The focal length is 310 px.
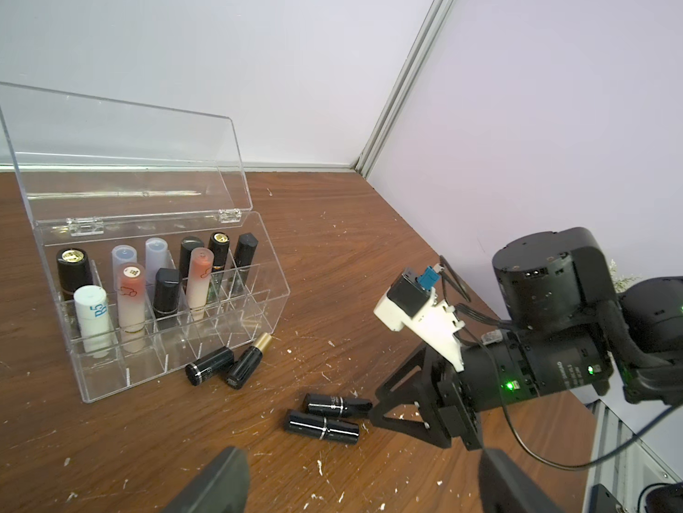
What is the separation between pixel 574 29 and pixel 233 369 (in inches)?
26.51

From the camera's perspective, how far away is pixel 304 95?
1.984 feet

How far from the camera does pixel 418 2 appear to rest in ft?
2.007

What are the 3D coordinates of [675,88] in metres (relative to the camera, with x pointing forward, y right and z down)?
(0.426, 0.471, -0.221)

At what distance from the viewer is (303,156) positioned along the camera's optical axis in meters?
0.701

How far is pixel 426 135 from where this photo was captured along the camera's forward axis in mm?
691

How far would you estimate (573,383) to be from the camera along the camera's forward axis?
0.219 meters

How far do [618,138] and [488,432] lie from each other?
467mm

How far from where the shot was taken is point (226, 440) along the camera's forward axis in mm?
277

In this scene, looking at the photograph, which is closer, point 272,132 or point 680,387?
point 680,387

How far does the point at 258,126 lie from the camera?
593mm

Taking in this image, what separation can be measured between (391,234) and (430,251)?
9.8cm

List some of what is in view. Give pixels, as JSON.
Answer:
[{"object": "organizer", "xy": [130, 374]}]

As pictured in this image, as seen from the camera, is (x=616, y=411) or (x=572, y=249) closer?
(x=572, y=249)

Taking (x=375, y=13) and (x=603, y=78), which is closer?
(x=603, y=78)

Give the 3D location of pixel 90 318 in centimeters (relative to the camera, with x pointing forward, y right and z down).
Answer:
(25.4, -19.7, 4.6)

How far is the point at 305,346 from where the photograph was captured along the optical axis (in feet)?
1.242

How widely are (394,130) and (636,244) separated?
1.667 feet
